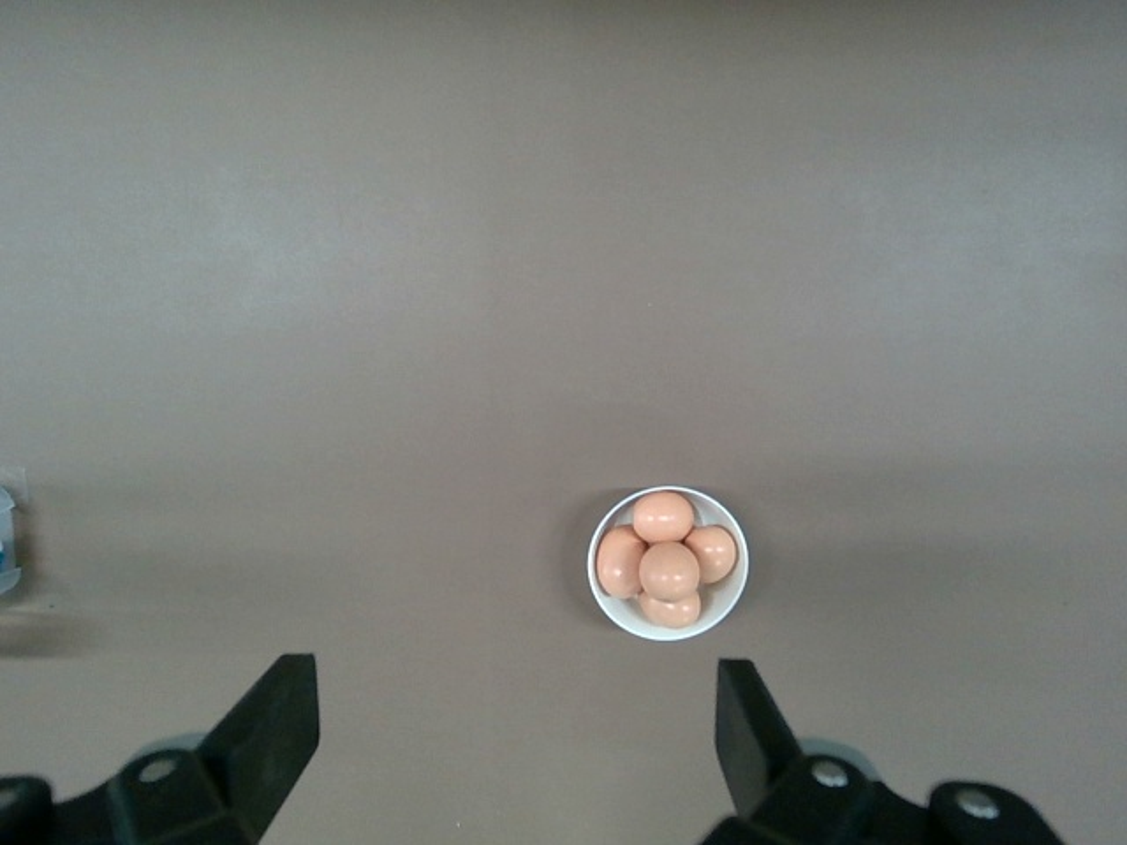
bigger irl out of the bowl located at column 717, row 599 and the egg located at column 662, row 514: the bowl
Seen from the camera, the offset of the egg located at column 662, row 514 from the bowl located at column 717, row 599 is 4.4 centimeters to the left, 6.7 centimeters up and 1.9 centimeters back.
